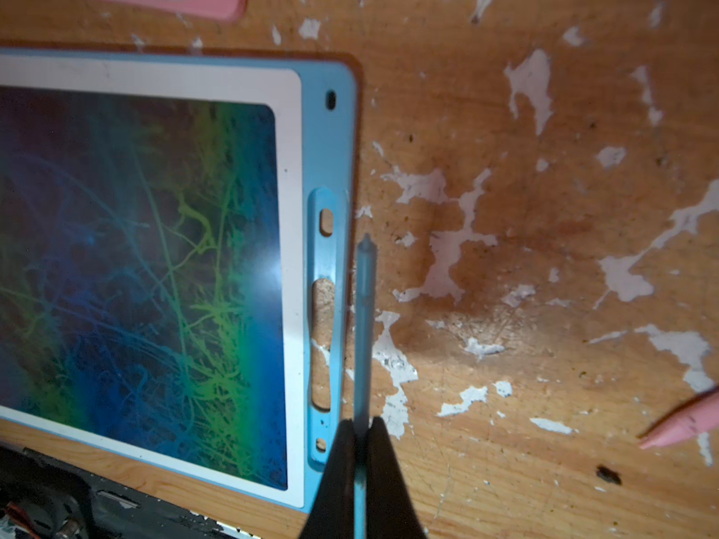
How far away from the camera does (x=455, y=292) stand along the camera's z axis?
0.102 metres

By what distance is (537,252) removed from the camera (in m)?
0.091

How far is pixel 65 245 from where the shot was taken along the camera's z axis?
13.3 cm

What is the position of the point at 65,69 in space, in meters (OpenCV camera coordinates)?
(-0.101, -0.064, 0.104)

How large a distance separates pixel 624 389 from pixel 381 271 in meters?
0.089

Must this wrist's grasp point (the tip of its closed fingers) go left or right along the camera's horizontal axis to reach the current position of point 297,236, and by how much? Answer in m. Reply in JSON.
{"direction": "left", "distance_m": 0.024}

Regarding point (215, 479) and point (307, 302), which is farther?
point (215, 479)

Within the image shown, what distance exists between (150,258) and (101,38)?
72 mm

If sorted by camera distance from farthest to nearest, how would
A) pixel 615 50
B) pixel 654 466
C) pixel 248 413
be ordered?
1. pixel 248 413
2. pixel 654 466
3. pixel 615 50

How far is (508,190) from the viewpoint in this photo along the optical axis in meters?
0.087

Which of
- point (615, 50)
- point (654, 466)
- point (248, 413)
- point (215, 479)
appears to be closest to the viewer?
point (615, 50)

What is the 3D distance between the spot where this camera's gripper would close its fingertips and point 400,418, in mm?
35

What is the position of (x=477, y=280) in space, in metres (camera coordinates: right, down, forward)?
(0.039, 0.003, 0.099)

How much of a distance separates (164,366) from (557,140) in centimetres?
17.7

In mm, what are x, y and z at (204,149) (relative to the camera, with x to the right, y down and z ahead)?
(-53, -38, 103)

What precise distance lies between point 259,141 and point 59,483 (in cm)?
27.5

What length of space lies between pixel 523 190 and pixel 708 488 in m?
0.121

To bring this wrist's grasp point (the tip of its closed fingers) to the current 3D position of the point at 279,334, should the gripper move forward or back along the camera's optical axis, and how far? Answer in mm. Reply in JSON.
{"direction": "forward", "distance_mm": 27}

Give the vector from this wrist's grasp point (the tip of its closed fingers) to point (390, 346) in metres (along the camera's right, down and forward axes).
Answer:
(0.010, -0.022, 0.019)

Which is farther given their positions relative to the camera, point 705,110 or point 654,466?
point 654,466

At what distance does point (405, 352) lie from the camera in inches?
4.51

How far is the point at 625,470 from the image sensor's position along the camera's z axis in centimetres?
11.0

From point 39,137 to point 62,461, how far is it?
0.669 ft

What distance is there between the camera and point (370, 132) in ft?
0.297

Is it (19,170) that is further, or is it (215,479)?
(215,479)

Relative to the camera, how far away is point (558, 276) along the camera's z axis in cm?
9.2

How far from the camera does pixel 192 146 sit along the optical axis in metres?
0.104
